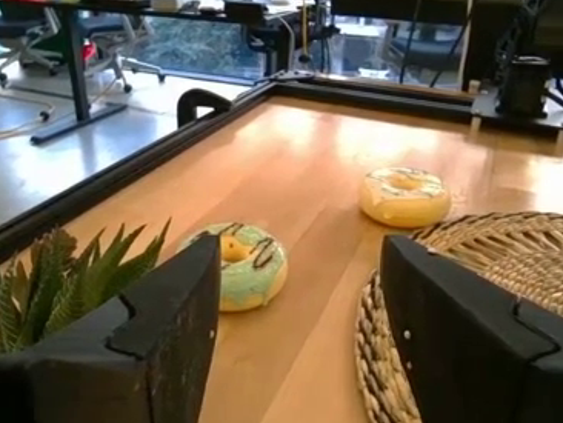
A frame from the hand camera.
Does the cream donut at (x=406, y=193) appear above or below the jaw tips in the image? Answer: Above.
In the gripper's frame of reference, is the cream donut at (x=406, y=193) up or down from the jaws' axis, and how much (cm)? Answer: 11.1 cm down.
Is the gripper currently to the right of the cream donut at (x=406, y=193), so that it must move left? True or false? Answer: False
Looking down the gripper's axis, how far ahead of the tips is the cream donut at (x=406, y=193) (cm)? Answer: Approximately 31.4 cm.
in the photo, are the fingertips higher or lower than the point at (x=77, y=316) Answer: Higher.
